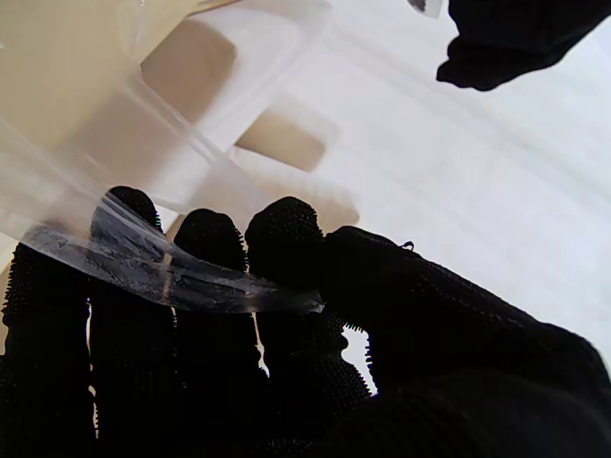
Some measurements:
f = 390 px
Would you say point (564, 37) lies more than 20 inches from where the camera is?

no

camera to point (246, 109) distance pls

Depth: 23.8 inches.

I want to know how far point (606, 168) is from the camera.

29.1 inches.

Point (172, 316): more than 2.7 inches from the lens or not?

yes

Looking at this photo, what's the depth of point (461, 271)?

Its depth is about 23.3 inches.

Which of these is closer to the viewer: point (139, 257) or point (374, 109)?

Point (139, 257) is nearer the lens.

Say how far point (461, 271) is from point (172, 316).

Roughly 21.9 inches in a straight line.

